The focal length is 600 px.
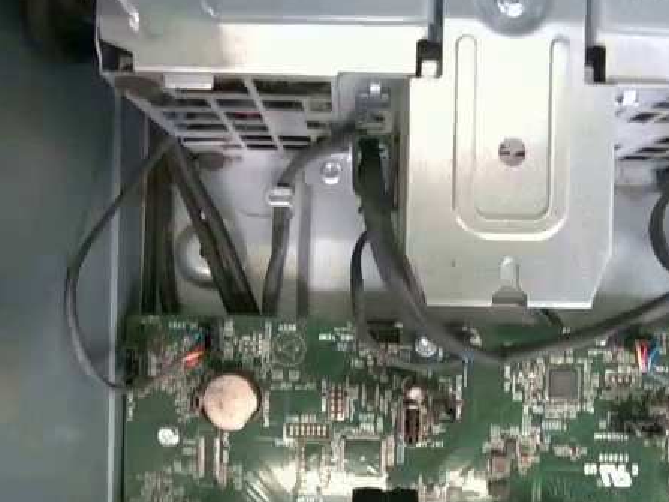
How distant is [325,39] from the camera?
0.142 m

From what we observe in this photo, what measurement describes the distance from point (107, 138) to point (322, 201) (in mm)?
80

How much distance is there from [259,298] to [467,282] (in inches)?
4.56

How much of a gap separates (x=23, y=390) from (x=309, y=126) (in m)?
0.111

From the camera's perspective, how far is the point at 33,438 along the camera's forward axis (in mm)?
160

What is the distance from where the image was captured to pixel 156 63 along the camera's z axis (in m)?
0.143

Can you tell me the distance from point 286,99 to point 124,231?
0.297 ft

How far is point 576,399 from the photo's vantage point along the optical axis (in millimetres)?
215

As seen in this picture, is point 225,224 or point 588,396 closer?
point 588,396

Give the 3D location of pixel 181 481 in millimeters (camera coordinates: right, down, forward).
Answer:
(-56, 85, 216)

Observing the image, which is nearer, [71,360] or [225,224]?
[71,360]

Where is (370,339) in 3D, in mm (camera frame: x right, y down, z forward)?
(13, 32, 215)

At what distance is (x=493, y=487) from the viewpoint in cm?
21.3

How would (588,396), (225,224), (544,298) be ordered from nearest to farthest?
(544,298) → (588,396) → (225,224)

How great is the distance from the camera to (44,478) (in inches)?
6.50

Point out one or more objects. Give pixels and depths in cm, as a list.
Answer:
- coin battery (231, 396): 21.2 cm

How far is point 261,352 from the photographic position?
218 mm

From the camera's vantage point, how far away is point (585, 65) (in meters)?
0.142
